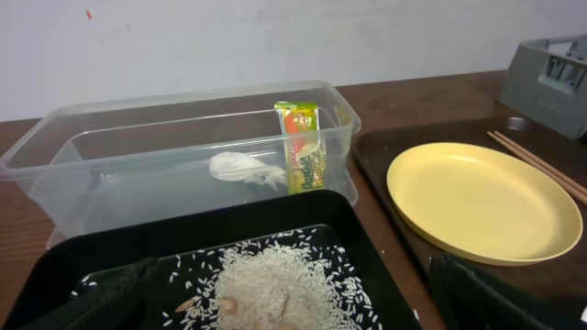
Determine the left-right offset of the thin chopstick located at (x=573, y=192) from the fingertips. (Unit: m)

It's 0.312 m to the right.

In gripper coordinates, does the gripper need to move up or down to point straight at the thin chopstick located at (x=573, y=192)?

You'd move down.

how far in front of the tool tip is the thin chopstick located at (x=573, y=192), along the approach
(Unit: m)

0.214 m from the fingertips.

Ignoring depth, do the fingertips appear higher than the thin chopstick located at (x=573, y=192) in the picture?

No.

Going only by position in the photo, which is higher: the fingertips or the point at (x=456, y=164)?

The point at (x=456, y=164) is higher in the photo.

